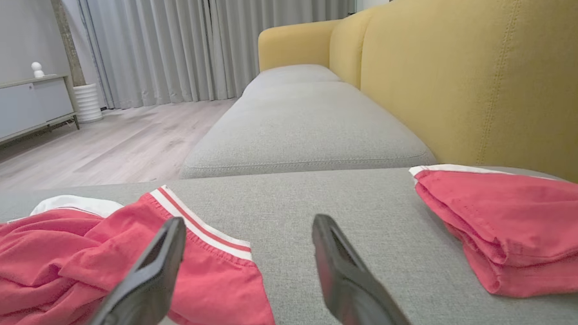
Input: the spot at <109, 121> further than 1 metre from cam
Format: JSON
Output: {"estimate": true}
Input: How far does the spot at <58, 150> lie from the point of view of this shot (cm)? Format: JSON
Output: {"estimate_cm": 214.5}
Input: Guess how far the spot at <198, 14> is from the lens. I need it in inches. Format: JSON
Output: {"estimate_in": 137.8}
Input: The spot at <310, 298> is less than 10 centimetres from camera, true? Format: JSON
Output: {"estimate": false}
